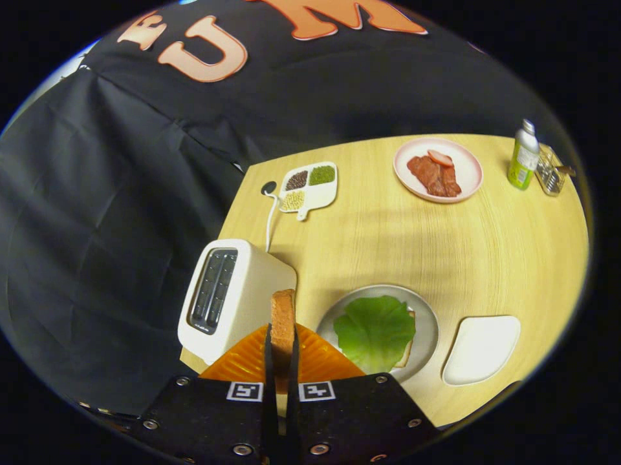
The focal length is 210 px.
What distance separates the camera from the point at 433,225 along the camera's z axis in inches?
13.87

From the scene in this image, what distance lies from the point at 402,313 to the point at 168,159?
105.1cm

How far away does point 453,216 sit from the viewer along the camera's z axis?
340mm

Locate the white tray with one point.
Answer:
[480, 349]

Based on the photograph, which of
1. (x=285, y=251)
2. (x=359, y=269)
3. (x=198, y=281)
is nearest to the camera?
(x=198, y=281)

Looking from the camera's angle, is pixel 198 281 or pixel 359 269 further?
pixel 359 269

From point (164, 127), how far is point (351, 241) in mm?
957

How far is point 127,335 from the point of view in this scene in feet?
1.79

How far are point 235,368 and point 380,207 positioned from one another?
16.30 inches

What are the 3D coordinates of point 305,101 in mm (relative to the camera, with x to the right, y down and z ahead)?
(-1, -495, 574)

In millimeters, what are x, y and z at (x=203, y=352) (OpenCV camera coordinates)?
(-145, 196, 225)

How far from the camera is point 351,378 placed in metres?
0.07

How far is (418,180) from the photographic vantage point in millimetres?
410

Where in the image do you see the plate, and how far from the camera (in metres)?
[425,310], 0.261 metres

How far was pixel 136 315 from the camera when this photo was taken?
618 millimetres

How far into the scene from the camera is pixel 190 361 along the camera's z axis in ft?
1.33

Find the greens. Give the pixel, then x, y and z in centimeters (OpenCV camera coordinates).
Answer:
(375,331), at (10.2, 16.7, 27.6)

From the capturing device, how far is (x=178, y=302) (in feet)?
2.69

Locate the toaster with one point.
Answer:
[225,297]

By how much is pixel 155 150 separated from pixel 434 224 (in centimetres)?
106.1

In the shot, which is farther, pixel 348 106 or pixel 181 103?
pixel 181 103
